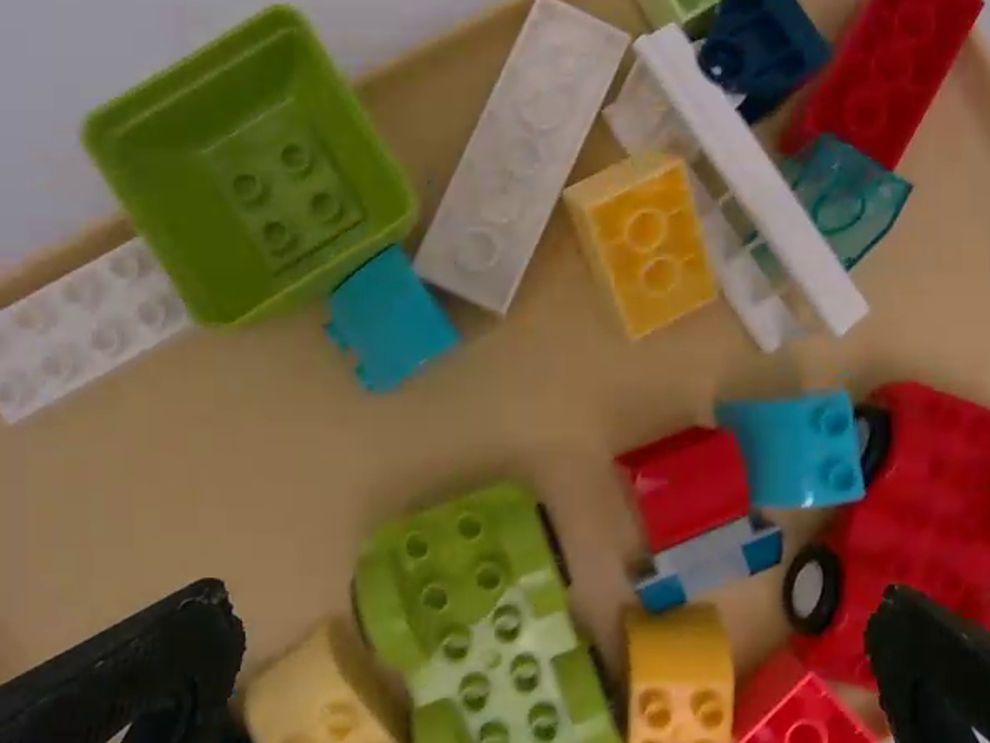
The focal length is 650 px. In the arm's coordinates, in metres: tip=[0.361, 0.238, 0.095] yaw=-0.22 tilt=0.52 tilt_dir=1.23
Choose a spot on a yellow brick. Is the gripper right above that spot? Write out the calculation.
Yellow brick: pixel (321, 718)
Spot straight below the gripper: (529, 521)
Gap right in the picture: about -0.063 m
Gap up in the picture: about -0.059 m
Picture right, in the arm's axes = (cos(yaw), sin(yaw)) = (cos(-0.22), sin(-0.22)) = (0.976, -0.218)
Picture up, in the arm's axes = (-sin(yaw), cos(yaw)) = (0.218, 0.976)
Move = gap right * picture right + gap up * picture up = -0.063 * (0.976, -0.218) + (-0.059) * (0.218, 0.976) = (-0.074, -0.044) m
New position = tip + move = (0.361, 0.238) + (-0.074, -0.044) = (0.287, 0.194) m
Length of the move = sqrt((-0.074)^2 + (-0.044)^2) = 0.086 m
Lined up (within 0.02 m)? 0.086 >= 0.02, so no
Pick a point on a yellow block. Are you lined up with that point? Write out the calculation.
Yellow block: pixel (631, 211)
Spot straight below the gripper: (529, 521)
Gap right in the picture: about 0.029 m
Gap up in the picture: about 0.087 m
Picture right, in the arm's axes = (cos(yaw), sin(yaw)) = (cos(-0.22), sin(-0.22)) = (0.976, -0.218)
Picture up, in the arm's axes = (-sin(yaw), cos(yaw)) = (0.218, 0.976)
Move = gap right * picture right + gap up * picture up = 0.029 * (0.976, -0.218) + 0.087 * (0.218, 0.976) = (0.047, 0.079) m
New position = tip + move = (0.361, 0.238) + (0.047, 0.079) = (0.408, 0.317) m
Length of the move = sqrt(0.047^2 + 0.079^2) = 0.092 m
Lined up (within 0.02 m)? 0.092 >= 0.02, so no
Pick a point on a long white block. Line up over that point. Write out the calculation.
Long white block: pixel (698, 101)
Spot straight below the gripper: (529, 521)
Gap right in the picture: about 0.046 m
Gap up in the picture: about 0.115 m
Picture right, in the arm's axes = (cos(yaw), sin(yaw)) = (cos(-0.22), sin(-0.22)) = (0.976, -0.218)
Picture up, in the arm's axes = (-sin(yaw), cos(yaw)) = (0.218, 0.976)
Move = gap right * picture right + gap up * picture up = 0.046 * (0.976, -0.218) + 0.115 * (0.218, 0.976) = (0.070, 0.102) m
New position = tip + move = (0.361, 0.238) + (0.070, 0.102) = (0.431, 0.340) m
Length of the move = sqrt(0.070^2 + 0.102^2) = 0.124 m
Lined up before moving (within 0.02 m)? 0.124 >= 0.02, so no
